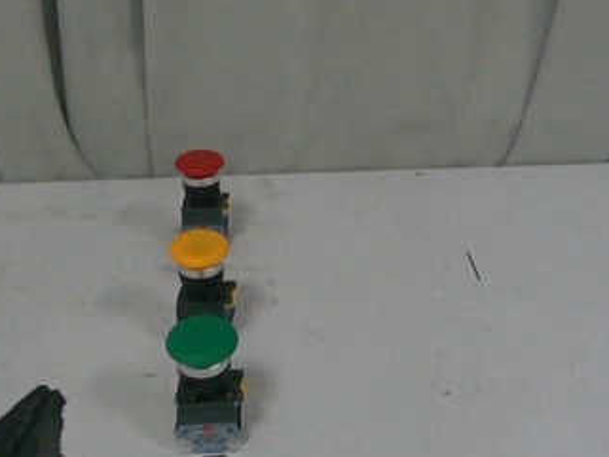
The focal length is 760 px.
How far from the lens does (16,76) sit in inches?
24.48

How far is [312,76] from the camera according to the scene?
64.7cm

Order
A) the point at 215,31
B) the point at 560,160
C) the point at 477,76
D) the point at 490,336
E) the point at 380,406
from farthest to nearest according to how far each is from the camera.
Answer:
the point at 560,160, the point at 477,76, the point at 215,31, the point at 490,336, the point at 380,406

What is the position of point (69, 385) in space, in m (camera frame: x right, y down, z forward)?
(-0.149, 0.100, 0.474)

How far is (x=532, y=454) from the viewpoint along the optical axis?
43.0 centimetres

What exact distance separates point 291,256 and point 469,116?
0.22 metres

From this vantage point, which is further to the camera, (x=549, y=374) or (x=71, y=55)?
(x=71, y=55)

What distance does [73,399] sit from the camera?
0.46 meters

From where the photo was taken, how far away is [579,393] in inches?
18.57

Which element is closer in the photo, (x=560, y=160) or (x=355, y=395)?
(x=355, y=395)

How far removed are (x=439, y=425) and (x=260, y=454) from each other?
0.11m

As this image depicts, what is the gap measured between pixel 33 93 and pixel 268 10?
213 mm

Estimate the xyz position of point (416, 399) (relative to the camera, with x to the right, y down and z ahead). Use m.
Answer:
(0.068, 0.104, 0.466)

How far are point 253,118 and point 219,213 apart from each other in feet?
0.40

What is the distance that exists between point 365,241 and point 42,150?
0.30 meters

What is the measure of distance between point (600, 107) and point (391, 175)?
19.6cm

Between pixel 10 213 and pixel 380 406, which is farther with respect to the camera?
pixel 10 213

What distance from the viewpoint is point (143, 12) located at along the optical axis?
60.8 centimetres

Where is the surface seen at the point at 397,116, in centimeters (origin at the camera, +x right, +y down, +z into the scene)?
(8.3, -10.0, 67.8)

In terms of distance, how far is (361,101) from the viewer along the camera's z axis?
0.67m

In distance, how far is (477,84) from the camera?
2.175 feet

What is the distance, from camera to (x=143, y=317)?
0.53 meters

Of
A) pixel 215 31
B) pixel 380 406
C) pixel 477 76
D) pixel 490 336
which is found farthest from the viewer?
pixel 477 76
